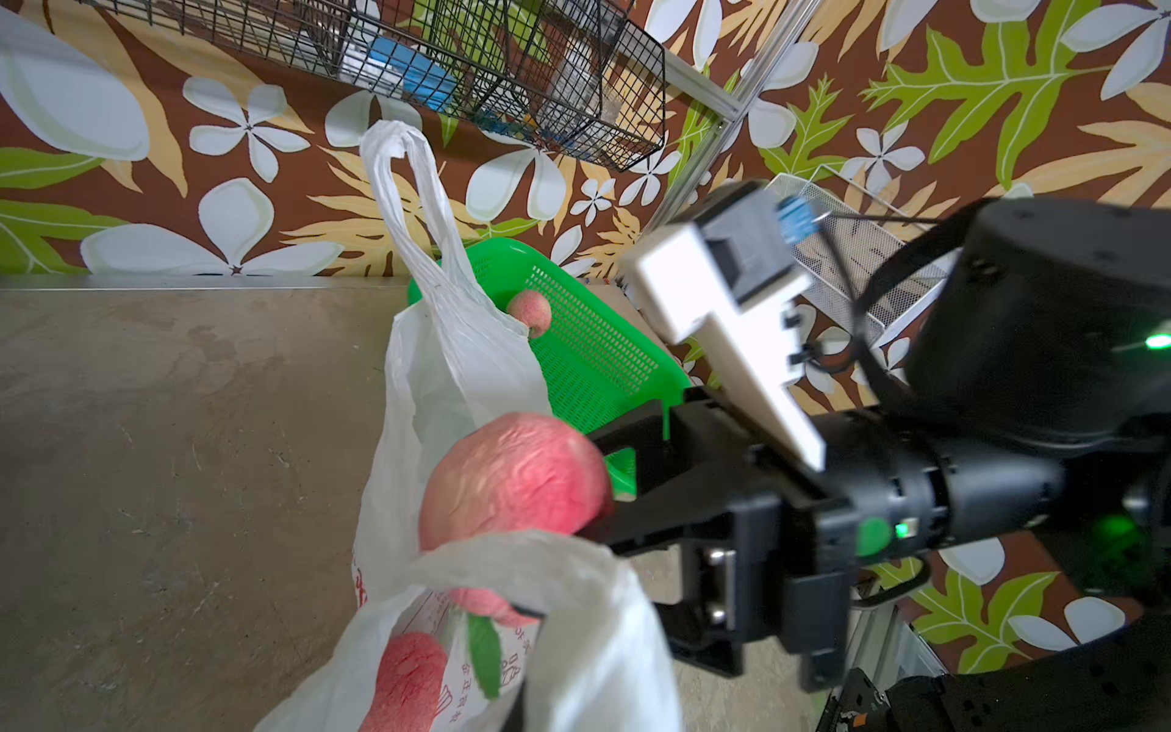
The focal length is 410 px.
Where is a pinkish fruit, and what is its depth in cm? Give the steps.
Location: (530, 308)
Edge pixels: (517, 294), (548, 329)
Size in pixels = √((548 - 517)² + (329 - 294)²) = 47 px
Actual size ≈ 6.8 cm
Distance from the camera = focal length · actual size / size in pixels = 410 · 6.8 / 47 = 59.3 cm
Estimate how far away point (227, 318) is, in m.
0.437
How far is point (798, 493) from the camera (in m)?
0.127
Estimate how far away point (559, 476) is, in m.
0.146
